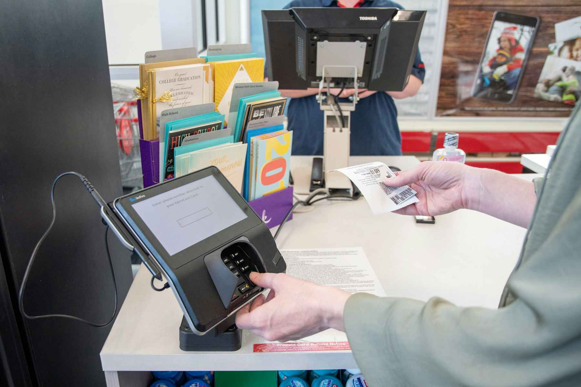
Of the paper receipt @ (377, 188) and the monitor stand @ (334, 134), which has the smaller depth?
The paper receipt

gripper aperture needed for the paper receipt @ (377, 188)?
~6.7cm

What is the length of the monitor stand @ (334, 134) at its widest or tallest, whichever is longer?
~27.4cm

